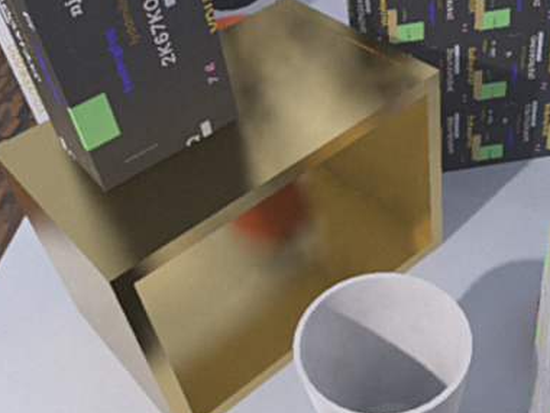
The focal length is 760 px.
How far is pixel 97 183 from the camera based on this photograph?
1.441ft

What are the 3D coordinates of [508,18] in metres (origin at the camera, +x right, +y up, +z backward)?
(0.167, 0.135, -0.531)

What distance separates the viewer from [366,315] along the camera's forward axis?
433mm

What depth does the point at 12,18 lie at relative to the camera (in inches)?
15.46

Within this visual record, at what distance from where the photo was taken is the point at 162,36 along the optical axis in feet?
1.322

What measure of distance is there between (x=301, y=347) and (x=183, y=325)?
16.8 centimetres

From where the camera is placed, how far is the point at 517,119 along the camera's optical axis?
23.38 inches

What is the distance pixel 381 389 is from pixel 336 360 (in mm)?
51

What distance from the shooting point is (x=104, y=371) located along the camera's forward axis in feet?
1.777

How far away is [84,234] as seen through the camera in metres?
0.410

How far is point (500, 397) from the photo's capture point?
1.552 ft

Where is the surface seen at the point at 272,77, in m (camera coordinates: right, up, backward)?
(-0.001, 0.083, -0.489)

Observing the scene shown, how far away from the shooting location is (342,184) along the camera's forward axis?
62.4cm

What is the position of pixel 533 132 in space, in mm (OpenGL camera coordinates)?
(210, 60, -604)
